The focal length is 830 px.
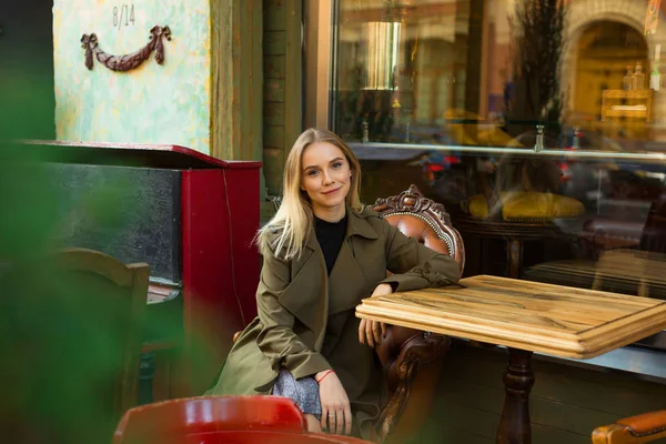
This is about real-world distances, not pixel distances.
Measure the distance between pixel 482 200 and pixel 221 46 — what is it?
165 cm

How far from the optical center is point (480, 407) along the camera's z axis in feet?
12.7

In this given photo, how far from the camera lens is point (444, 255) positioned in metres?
3.14

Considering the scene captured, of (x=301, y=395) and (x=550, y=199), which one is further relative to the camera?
(x=550, y=199)

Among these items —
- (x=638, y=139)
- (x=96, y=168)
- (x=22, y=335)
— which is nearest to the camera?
(x=22, y=335)

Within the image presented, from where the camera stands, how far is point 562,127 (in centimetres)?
378

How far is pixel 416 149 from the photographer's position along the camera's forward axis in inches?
169

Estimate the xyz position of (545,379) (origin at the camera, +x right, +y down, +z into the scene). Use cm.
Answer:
(93, 69, 363)

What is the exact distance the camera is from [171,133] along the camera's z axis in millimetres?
4805

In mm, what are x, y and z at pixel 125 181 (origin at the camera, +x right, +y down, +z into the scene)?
(-206, -40, 827)

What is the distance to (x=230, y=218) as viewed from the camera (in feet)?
12.3

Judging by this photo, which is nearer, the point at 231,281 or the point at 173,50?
the point at 231,281

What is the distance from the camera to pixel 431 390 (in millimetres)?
3387

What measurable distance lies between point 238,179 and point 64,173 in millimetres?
3012

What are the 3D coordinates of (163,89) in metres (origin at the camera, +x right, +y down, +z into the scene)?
(-0.98, -0.77, 4.80)

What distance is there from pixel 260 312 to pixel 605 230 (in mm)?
1713

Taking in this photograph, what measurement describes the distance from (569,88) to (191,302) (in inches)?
75.7

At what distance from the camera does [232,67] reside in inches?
180

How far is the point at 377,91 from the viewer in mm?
4426

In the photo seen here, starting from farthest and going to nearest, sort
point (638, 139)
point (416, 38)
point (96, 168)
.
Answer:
point (416, 38) → point (638, 139) → point (96, 168)

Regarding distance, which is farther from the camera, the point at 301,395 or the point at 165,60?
the point at 165,60

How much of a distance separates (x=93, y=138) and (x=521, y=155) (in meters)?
2.73

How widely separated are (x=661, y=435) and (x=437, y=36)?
8.15 ft
